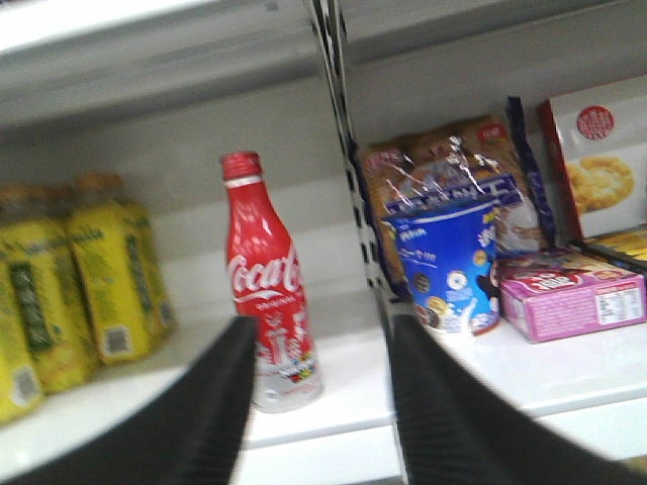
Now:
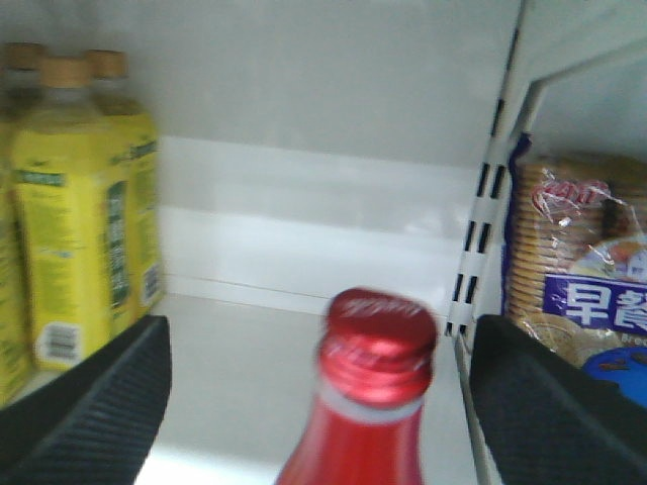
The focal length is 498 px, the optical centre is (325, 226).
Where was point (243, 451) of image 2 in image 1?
hidden
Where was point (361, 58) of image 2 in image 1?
[255, 134]
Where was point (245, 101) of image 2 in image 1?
[196, 179]
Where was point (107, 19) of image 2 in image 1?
[104, 159]
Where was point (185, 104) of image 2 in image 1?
[161, 193]
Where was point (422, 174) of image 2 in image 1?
[313, 187]
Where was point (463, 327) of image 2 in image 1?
[378, 279]
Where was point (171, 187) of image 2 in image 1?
[164, 247]
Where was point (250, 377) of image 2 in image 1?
hidden
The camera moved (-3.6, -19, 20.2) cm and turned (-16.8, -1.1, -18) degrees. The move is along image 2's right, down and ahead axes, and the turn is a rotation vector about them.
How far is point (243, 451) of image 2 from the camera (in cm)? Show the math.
Same point in image 1: hidden, so can't triangulate
Depth: about 31.9 cm
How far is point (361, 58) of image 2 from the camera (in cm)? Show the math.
Same point in image 1: (255, 134)
Lens distortion: small
With the camera's turn undone = (255, 134) rotated by (16.8, 1.1, 18) degrees = (317, -46)
Parallax in y = -46 - 58 = -104 px
Pixels from centre = -46 - 226 = -272 px
Depth = (focal length * move down - pixels from centre * move ahead) / parallax = (498 * (-19) - (-272) * 20.2) / (-104) = (-9462 - (-5494.4)) / (-104) = -3967.6 / (-104) = 38.1 cm
